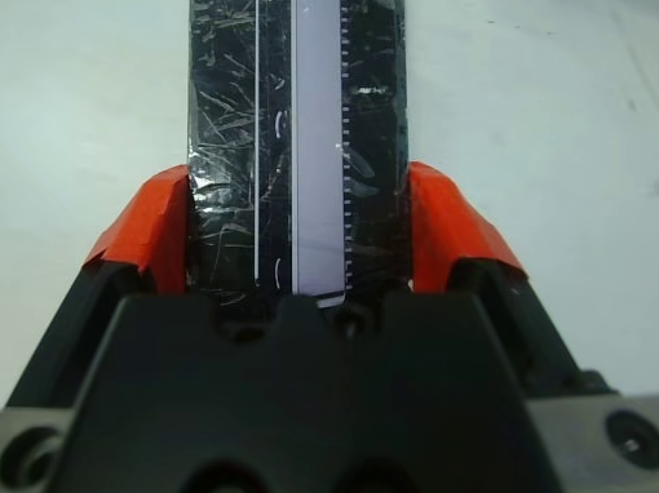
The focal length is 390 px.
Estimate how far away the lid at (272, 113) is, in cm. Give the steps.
Real size ≈ 6.5 cm
Endpoints: (190, 116), (404, 109)
Apparent size = √((404 − 190)² + (116 − 109)²) = 214 px
Depth = focal length × real size / apparent size = 390 × 6.5 / 214 = 11.8 cm
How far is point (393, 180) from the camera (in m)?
0.115
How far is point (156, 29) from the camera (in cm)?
17.7
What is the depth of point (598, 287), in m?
0.157
